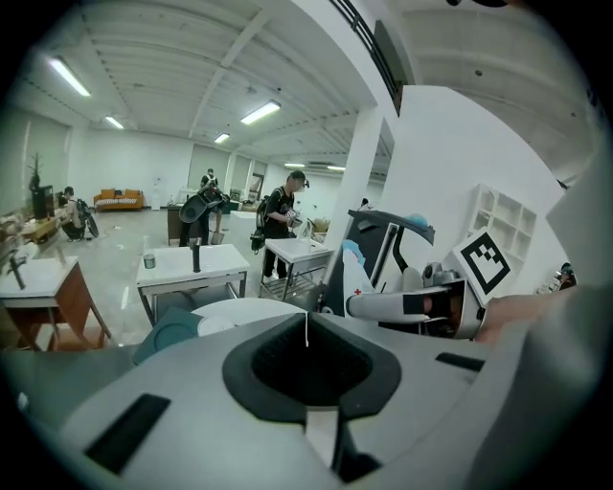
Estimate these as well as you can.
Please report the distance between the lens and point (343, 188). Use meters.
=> 1.75
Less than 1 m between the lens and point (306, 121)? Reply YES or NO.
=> NO
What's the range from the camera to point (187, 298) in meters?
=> 0.99
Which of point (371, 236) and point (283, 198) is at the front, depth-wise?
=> point (371, 236)
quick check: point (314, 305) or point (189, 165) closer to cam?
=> point (314, 305)
